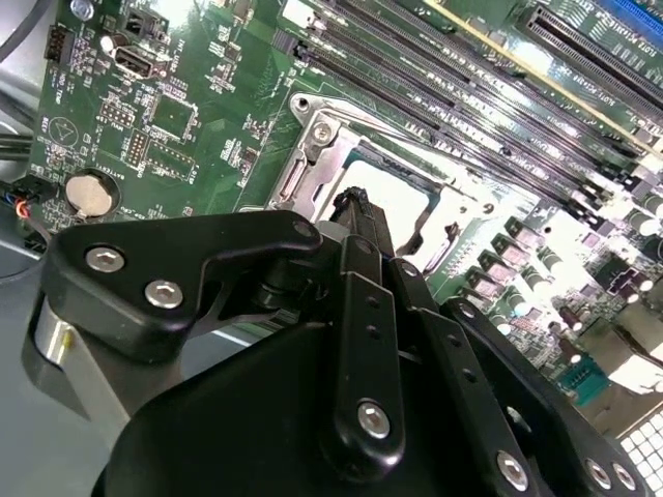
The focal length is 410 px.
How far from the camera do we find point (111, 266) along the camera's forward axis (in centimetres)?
7.3

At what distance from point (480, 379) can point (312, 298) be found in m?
0.048

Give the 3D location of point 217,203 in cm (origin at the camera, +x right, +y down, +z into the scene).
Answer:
(-5.2, -1.9, 18.8)

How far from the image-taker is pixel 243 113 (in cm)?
17.0

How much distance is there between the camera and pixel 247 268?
4.05 inches

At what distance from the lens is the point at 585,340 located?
21.8cm

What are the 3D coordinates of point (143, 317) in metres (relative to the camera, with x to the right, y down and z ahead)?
(-0.031, 0.012, 0.067)

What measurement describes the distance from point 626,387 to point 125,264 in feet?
0.802

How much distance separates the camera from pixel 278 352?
0.079 m

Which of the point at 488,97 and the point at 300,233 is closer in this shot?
the point at 300,233

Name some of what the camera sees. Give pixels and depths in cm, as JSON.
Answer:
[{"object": "cpu", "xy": [404, 198], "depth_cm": 17.7}]

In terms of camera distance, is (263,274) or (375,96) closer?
(263,274)

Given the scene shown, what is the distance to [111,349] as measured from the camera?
0.234ft

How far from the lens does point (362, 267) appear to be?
113 mm

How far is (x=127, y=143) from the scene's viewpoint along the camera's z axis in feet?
0.578

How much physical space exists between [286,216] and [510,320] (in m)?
0.154

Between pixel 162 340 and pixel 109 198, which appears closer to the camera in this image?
pixel 162 340

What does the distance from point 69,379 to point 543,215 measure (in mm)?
189
